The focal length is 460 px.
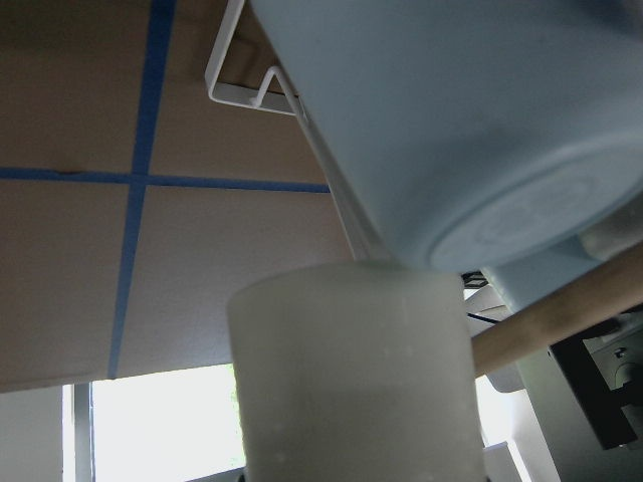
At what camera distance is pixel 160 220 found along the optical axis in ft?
1.085

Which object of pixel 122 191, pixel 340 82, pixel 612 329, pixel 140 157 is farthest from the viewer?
pixel 612 329

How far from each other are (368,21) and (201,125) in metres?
0.200

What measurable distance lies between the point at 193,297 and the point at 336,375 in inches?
15.00

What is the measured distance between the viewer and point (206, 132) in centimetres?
26.9

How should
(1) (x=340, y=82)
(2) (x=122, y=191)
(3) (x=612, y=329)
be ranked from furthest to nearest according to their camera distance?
1. (3) (x=612, y=329)
2. (2) (x=122, y=191)
3. (1) (x=340, y=82)

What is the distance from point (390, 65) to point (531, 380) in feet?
2.776

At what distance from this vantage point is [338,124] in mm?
94

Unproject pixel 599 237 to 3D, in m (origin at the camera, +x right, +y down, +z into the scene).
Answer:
(0.092, -0.001, 0.155)

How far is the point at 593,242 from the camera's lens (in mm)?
159

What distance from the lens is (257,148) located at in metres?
0.292

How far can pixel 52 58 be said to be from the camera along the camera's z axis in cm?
20.7

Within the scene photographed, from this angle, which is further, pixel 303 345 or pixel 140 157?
pixel 140 157

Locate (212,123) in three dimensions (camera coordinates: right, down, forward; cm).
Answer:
(-6.3, -6.6, 26.5)

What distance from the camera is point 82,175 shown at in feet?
0.898

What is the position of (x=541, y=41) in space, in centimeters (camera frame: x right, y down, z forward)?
(3.2, -2.9, 6.8)

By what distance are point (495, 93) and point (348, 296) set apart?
0.048 meters

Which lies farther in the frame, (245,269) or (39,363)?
(39,363)

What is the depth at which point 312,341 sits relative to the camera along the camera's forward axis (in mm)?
95

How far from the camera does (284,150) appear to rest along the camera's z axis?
0.987 ft

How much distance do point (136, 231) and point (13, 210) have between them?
0.250 feet

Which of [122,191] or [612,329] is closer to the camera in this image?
[122,191]
